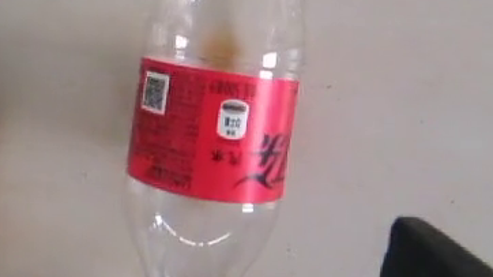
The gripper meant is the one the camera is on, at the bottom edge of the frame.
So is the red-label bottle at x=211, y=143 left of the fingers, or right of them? The red-label bottle at x=211, y=143? right.
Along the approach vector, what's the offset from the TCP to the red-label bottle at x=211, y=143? Looks like 10.9 centimeters.
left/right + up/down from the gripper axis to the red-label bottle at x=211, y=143 Shift 1.5 centimeters right and 2.7 centimeters down.
